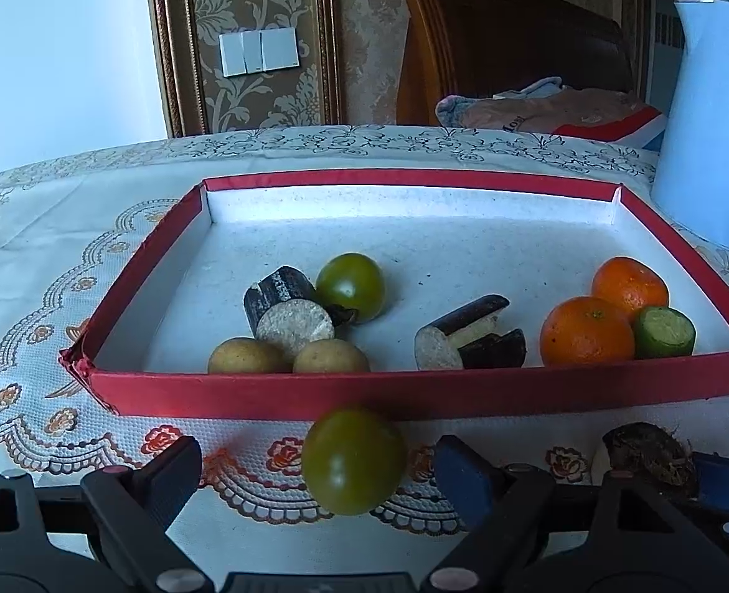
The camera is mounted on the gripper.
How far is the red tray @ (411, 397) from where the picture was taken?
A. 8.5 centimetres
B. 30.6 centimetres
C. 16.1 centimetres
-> C. 16.1 centimetres
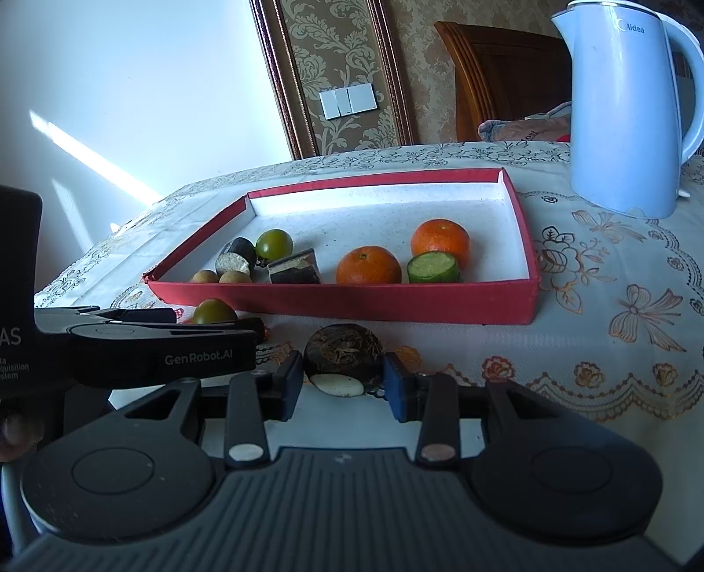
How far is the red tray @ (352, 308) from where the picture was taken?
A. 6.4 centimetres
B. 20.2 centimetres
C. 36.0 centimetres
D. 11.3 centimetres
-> B. 20.2 centimetres
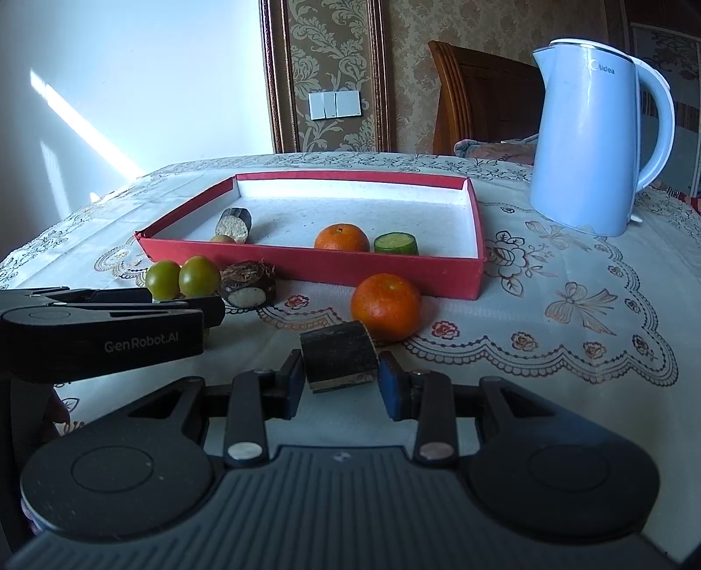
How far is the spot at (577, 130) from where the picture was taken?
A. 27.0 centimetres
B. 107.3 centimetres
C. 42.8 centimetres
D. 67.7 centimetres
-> A. 27.0 centimetres
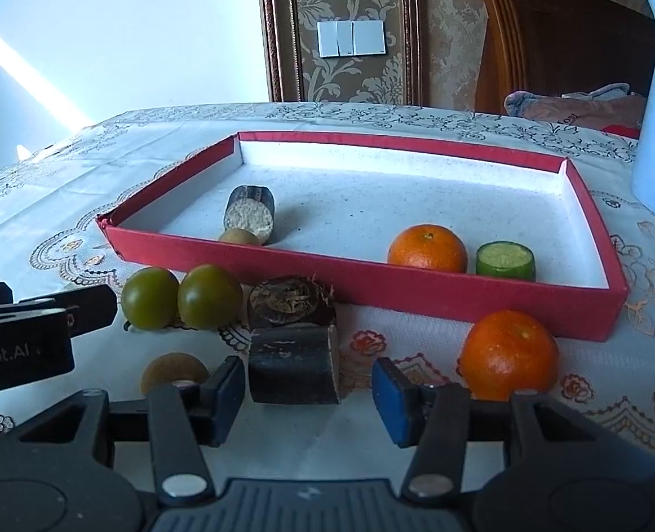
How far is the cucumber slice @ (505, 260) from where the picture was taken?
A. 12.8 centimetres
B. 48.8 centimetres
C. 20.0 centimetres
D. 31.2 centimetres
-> C. 20.0 centimetres
